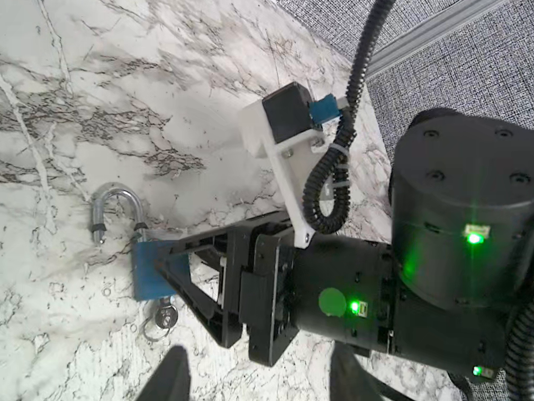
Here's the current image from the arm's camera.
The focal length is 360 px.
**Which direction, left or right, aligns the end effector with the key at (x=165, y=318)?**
Left

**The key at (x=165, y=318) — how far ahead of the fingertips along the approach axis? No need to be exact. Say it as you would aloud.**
Thirteen centimetres

